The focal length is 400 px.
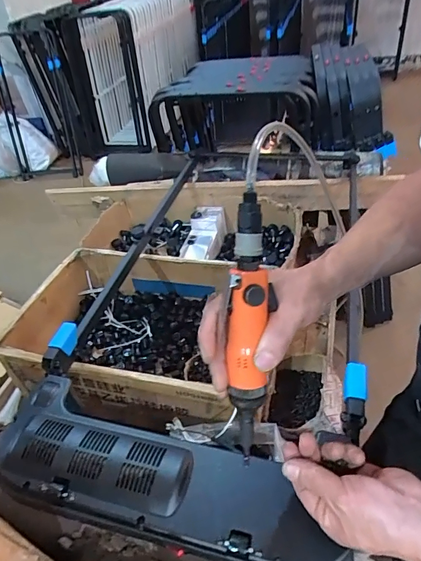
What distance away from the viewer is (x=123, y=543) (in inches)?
19.14

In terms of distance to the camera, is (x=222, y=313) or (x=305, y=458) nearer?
(x=222, y=313)

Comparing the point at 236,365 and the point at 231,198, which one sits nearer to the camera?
the point at 236,365

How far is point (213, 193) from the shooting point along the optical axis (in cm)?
122.0

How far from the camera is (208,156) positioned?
1260 millimetres

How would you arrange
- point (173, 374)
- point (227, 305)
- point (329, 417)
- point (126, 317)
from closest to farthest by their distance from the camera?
1. point (227, 305)
2. point (329, 417)
3. point (173, 374)
4. point (126, 317)

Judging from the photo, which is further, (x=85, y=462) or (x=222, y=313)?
(x=85, y=462)

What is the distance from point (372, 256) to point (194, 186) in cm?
83.5

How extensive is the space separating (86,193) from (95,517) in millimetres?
1025

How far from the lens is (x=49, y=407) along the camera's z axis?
59.1cm

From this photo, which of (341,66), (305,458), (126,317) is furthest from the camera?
(341,66)

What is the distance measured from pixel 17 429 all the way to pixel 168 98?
3.384 ft

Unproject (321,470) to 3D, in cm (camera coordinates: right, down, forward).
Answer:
(11.6, 19.7, 41.2)

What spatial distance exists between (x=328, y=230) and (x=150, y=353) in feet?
2.376

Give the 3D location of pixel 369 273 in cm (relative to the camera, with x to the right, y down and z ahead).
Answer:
(18.1, -0.8, 45.2)

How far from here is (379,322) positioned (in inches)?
70.02

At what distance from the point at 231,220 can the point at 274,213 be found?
15.5cm

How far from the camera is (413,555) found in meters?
0.339

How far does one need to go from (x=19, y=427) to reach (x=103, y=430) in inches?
5.00

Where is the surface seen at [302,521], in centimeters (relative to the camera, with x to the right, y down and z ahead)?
(10.9, 28.6, 47.0)

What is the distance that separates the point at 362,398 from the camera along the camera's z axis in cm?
53.9

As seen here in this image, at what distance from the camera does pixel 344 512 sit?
1.242 feet

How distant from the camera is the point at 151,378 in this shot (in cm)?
68.3
